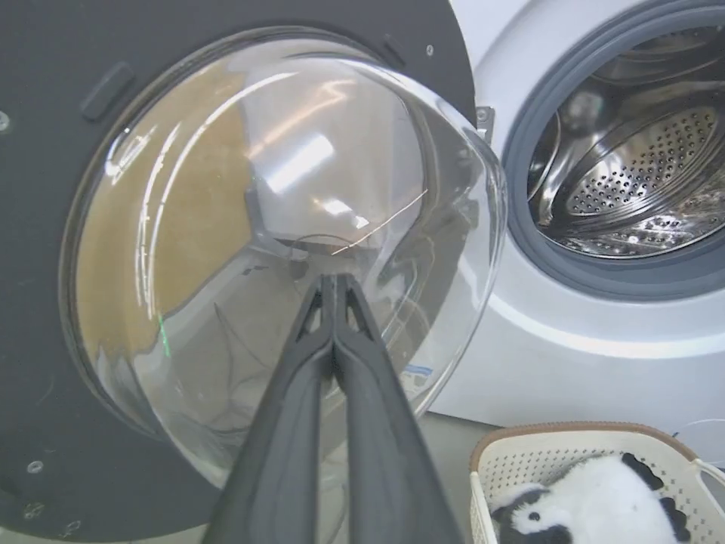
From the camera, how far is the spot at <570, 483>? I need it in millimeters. 505 millimeters
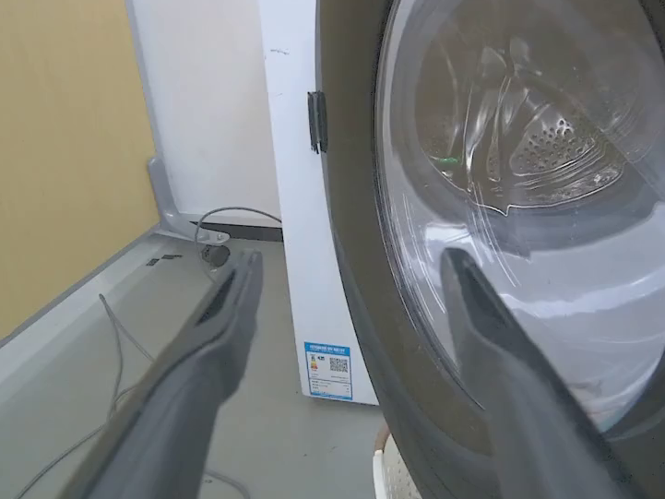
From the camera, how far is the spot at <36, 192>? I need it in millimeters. 872 millimeters
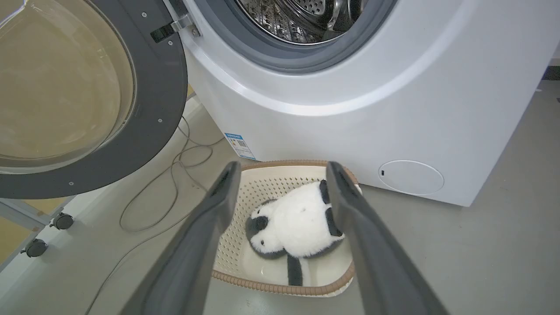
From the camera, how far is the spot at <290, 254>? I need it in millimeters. 448 millimeters
